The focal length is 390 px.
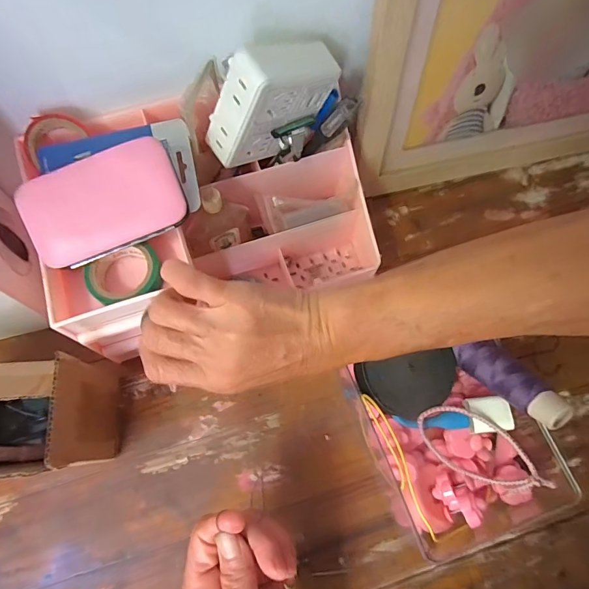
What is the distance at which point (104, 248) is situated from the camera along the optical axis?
278mm

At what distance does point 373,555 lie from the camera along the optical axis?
319mm

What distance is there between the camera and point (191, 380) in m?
0.251

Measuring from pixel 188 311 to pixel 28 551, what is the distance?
0.274m

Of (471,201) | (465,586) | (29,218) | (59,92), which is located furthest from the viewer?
(59,92)

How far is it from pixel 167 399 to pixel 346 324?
204 millimetres

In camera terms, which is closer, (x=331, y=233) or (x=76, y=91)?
(x=331, y=233)

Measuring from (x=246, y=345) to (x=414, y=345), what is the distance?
10.2 centimetres

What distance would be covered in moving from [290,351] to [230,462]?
158 millimetres

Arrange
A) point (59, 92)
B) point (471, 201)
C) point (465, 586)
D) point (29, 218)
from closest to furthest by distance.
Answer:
point (29, 218) < point (465, 586) < point (471, 201) < point (59, 92)

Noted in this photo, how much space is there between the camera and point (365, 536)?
1.064ft

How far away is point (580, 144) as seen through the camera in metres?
0.476

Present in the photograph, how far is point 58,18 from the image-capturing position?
0.558m

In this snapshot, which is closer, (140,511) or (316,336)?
(316,336)

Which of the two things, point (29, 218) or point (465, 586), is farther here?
point (465, 586)

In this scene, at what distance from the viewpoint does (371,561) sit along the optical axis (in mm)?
317

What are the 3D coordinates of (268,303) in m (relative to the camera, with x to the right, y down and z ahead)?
(-0.016, 0.008, 0.240)

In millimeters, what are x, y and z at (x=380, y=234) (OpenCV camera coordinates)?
(90, -59, 431)

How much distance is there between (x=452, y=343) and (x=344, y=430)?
0.534 feet

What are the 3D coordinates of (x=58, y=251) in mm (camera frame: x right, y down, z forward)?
(-165, -28, 275)

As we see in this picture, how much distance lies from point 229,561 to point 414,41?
0.391 m

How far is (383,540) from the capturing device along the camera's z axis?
0.323 m

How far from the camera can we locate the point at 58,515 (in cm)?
31.6
